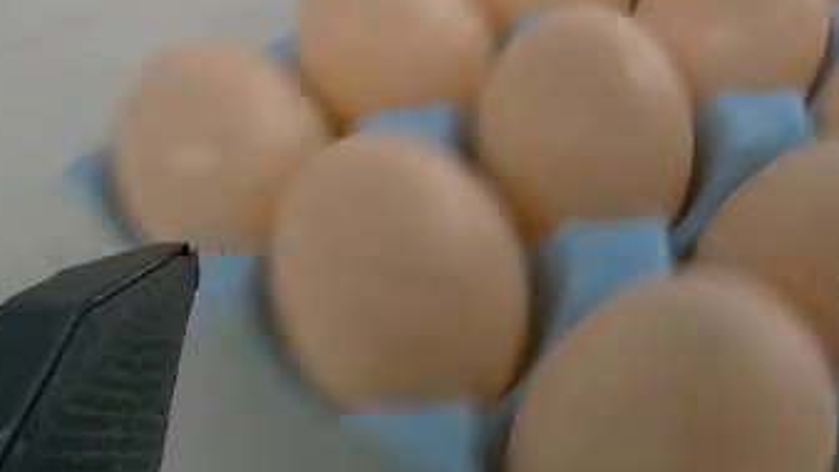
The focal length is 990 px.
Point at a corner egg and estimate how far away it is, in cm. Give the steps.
Position in the image: (673, 435)
Endpoints: (507, 439), (837, 439)
Size in the image = 837 − 507 = 330 px
Actual size ≈ 3.9 cm
Depth = focal length × actual size / size in the image = 990 × 3.9 / 330 = 11.7 cm
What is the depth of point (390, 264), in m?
0.136
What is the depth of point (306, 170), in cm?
15.4
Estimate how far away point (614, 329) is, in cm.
11.7
